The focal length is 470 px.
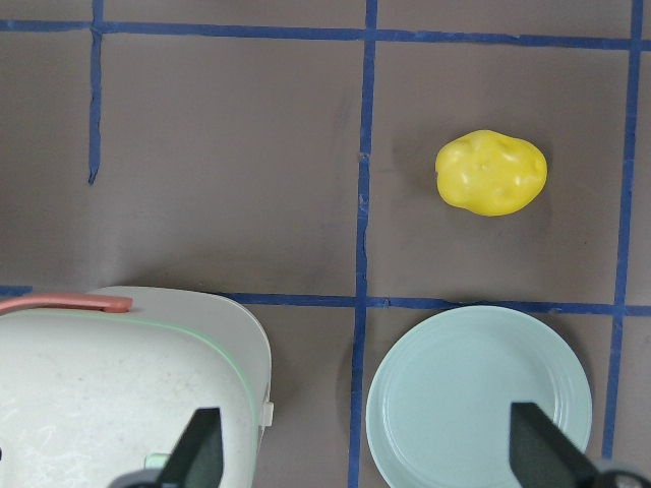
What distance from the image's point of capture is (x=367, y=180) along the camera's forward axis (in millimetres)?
424

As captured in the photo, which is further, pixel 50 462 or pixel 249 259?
pixel 249 259

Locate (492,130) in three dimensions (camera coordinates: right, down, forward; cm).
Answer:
(14.4, -9.9, 42.0)

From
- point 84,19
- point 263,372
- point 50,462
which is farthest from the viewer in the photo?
point 84,19

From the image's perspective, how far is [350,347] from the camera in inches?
17.05

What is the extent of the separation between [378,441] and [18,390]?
28.6 cm

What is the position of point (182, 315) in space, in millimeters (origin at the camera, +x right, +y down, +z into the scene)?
(-98, 49, 311)

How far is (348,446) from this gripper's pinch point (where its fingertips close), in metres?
0.309

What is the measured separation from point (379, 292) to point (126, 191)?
247mm

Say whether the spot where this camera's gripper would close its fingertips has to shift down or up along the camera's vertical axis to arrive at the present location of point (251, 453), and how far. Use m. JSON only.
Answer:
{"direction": "down", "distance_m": 0.065}

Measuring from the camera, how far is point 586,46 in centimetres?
41.7

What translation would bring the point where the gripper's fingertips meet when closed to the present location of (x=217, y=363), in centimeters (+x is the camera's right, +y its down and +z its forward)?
(-7.6, 1.0, 10.7)

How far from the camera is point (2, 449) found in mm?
250

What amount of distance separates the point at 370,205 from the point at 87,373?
26.2 cm

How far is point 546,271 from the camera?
428mm

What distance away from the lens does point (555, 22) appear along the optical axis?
0.415 m

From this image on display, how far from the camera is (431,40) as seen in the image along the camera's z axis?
417mm

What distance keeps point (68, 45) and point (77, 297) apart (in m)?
0.258

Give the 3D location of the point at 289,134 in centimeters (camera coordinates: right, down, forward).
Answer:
(-3.8, -9.5, 42.2)

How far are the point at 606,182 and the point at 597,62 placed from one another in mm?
107

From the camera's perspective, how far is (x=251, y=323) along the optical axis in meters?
0.377

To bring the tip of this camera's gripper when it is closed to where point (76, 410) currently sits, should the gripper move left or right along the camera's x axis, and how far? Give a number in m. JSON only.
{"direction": "left", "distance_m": 0.146}

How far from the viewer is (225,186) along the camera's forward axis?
424 millimetres

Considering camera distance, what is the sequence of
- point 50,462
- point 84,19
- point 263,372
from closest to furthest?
point 50,462 → point 263,372 → point 84,19

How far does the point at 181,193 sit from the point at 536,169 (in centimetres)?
30.4

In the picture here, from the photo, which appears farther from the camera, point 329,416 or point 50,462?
point 329,416
